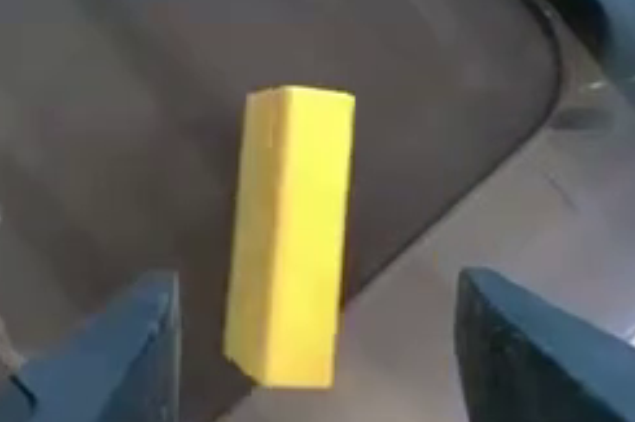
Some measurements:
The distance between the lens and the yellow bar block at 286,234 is 17.1 cm.
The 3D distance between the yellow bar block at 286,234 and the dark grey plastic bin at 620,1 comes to 10.0 cm.
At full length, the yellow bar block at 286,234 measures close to 6.1 cm.
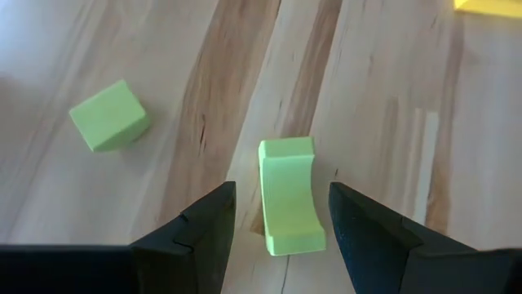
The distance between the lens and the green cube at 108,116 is 15.3 cm.
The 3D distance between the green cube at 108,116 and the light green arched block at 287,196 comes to 11.3 cm.
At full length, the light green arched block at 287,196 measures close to 6.2 cm.
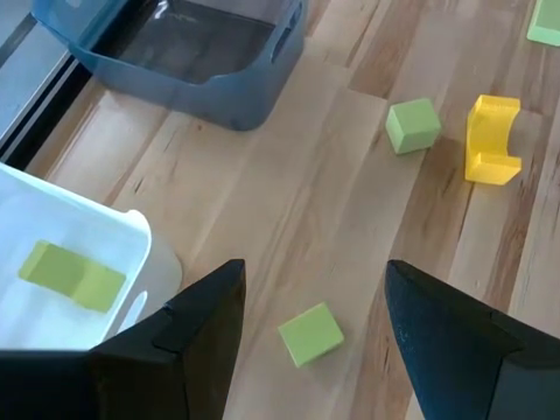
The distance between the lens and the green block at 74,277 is 27.7 cm.
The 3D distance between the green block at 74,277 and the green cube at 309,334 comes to 17.7 cm.
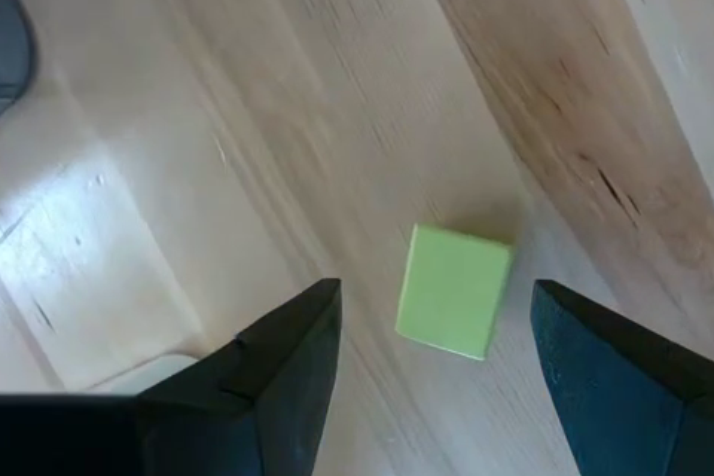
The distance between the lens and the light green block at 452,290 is 14.1 cm.
